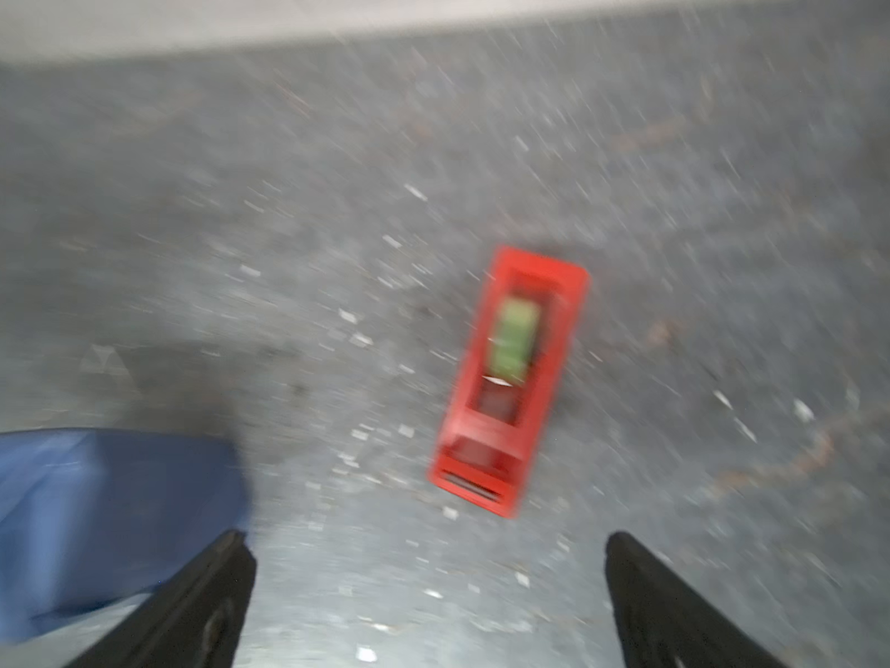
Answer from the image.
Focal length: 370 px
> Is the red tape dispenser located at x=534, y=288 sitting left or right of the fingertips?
The red tape dispenser? right.
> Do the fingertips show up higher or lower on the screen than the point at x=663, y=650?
The fingertips are higher in the photo.
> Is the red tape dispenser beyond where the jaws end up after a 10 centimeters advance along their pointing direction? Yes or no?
Yes.
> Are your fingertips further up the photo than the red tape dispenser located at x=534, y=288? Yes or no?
No.
